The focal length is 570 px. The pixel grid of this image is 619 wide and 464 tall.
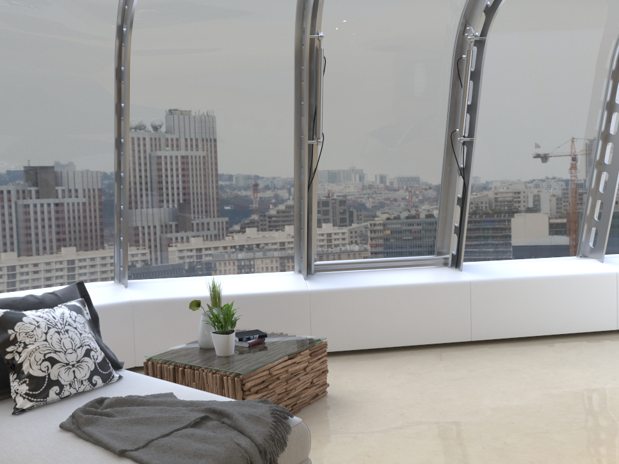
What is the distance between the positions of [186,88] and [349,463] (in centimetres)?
334

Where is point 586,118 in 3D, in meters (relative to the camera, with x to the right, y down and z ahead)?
(2.73, -1.12, 5.57)

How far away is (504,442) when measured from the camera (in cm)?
329

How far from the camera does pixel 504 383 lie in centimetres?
431

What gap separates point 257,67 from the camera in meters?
4.94

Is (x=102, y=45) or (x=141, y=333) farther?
(x=141, y=333)

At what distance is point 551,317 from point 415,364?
159cm

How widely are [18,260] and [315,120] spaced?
275cm

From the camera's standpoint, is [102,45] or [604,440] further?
[102,45]

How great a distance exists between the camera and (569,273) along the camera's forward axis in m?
5.54

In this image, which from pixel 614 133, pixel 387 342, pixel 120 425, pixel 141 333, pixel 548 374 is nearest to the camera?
pixel 120 425

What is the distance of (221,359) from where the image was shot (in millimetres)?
3724

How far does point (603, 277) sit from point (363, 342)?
8.18 feet

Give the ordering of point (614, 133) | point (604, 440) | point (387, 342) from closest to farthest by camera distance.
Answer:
point (604, 440) → point (387, 342) → point (614, 133)

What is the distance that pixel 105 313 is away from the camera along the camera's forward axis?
15.6 ft

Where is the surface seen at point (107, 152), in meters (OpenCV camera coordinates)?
(-1.75, -0.69, 4.92)

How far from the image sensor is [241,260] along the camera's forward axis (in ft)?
18.1

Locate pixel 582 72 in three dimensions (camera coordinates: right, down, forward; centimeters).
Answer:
(261, -153, 540)

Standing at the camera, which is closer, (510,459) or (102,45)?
(510,459)

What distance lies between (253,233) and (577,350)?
3159 mm

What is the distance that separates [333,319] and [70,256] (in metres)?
2.40

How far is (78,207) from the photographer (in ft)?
16.1

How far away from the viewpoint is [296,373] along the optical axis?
3.86 meters
